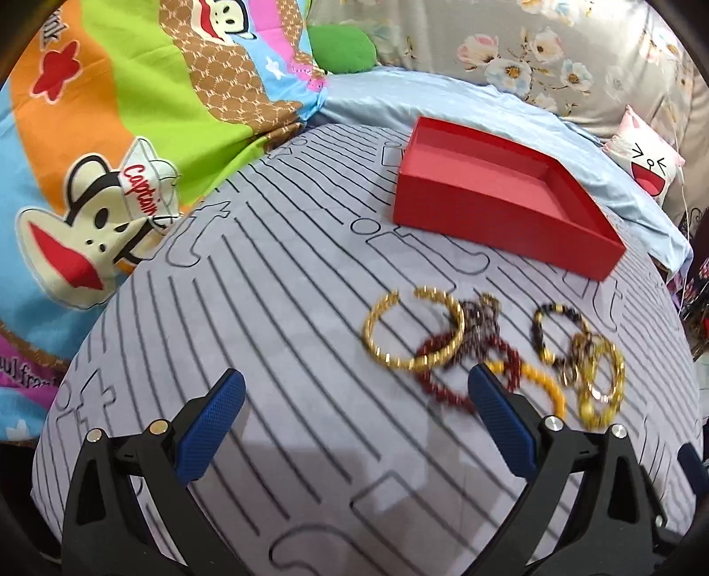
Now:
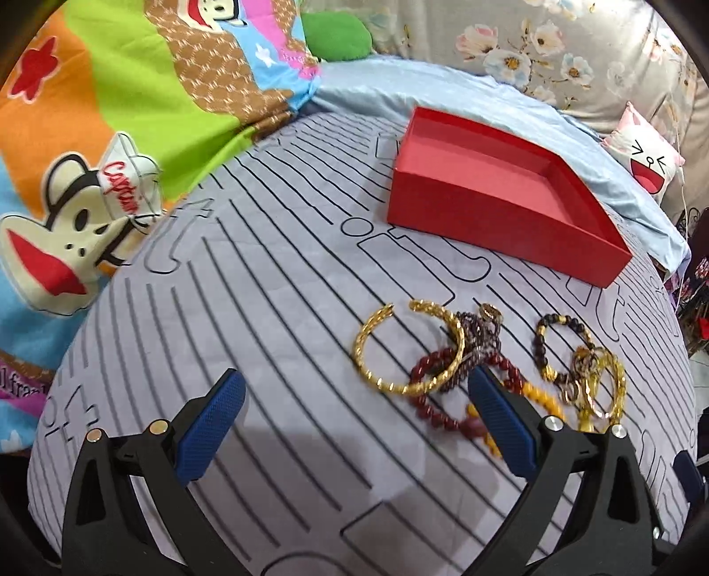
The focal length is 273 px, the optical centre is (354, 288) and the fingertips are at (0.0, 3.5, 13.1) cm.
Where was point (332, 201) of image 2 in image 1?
[342, 204]
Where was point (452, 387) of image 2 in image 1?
[454, 364]
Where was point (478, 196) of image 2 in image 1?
[478, 197]
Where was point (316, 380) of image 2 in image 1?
[330, 360]
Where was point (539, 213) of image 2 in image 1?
[538, 212]
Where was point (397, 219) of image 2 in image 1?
[402, 219]
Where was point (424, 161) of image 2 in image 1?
[427, 166]
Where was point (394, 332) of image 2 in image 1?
[400, 317]
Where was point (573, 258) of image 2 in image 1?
[569, 253]
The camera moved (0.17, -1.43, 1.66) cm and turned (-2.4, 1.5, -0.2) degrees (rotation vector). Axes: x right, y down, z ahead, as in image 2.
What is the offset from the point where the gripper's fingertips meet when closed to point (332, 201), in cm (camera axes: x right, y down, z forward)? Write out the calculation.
Match in image 1: (342, 204)
Lens distortion: small
Corrected for the turn = (342, 204) rotated by (2.4, -1.5, 0.2) degrees = (335, 191)
Parallax in y = 191 − 201 = -10 px
Pixels from centre = 191 − 288 = -97 px
Depth = (focal length × move down − pixels from centre × move ahead) / parallax = (273 × (-1.43) − (-97) × 1.66) / (-10) = (-390.39 − (-161.02)) / (-10) = -229.37 / (-10) = 22.9 cm
Right of the camera ≈ -1.9 cm
Down from the camera ≈ -7.6 cm
Offset = (right, down, depth) − fingertips = (-1.9, -7.6, 22.9) − (0.0, 3.5, 13.1) = (-1.9, -11.1, 9.8) cm
Between the fingers? no
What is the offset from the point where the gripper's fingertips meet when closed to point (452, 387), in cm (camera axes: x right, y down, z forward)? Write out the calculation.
Match in image 1: (454, 364)
Lens distortion: small
Corrected for the turn = (454, 364) rotated by (2.4, -1.5, 0.2) degrees = (445, 352)
Parallax in y = 352 − 387 = -35 px
Pixels from centre = 352 − 288 = 64 px
Depth = (focal length × move down − pixels from centre × move ahead) / parallax = (273 × (-1.43) − 64 × 1.66) / (-35) = (-390.39 − 106.24) / (-35) = -496.63 / (-35) = 14.2 cm
Right of the camera ≈ 5.6 cm
Down from the camera ≈ 5.7 cm
Offset = (right, down, depth) − fingertips = (5.6, 5.7, 14.2) − (0.0, 3.5, 13.1) = (5.6, 2.2, 1.1) cm
Between the fingers? no
